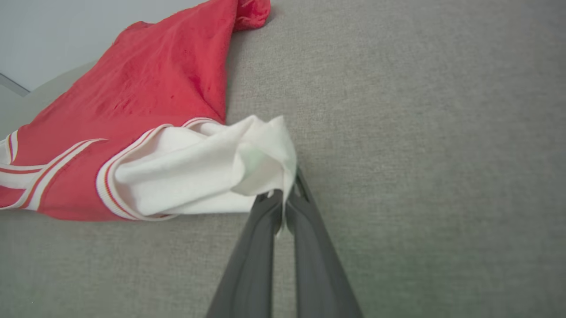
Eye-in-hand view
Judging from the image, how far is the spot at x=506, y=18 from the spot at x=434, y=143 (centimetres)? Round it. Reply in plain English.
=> My estimate is 14 centimeters.
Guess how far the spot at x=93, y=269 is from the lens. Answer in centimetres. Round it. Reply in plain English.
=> It's 16 centimeters away.
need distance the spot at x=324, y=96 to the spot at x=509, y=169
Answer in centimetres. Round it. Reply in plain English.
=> Straight line: 12 centimeters.
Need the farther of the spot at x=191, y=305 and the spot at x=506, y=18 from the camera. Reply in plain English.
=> The farther one is the spot at x=506, y=18.
